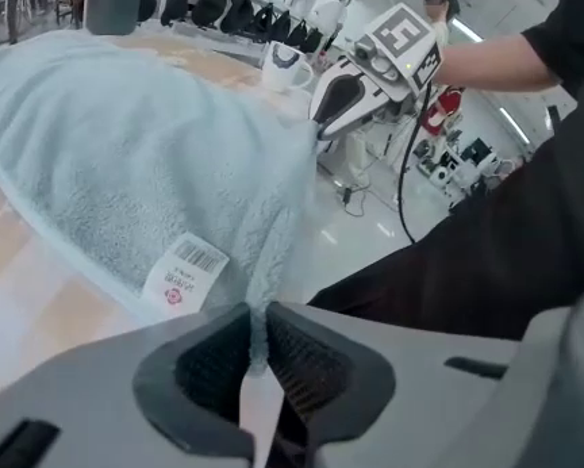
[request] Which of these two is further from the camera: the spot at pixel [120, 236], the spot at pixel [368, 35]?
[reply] the spot at pixel [368, 35]
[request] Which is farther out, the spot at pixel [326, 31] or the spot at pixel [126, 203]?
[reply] the spot at pixel [326, 31]
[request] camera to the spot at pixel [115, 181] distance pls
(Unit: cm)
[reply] 11 centimetres
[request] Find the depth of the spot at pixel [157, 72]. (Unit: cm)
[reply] 20 centimetres
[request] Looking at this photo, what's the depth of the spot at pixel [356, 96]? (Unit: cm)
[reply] 23 centimetres
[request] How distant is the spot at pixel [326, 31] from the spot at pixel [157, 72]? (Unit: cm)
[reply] 220 centimetres
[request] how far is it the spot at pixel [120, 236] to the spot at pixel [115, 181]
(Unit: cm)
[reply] 4 centimetres
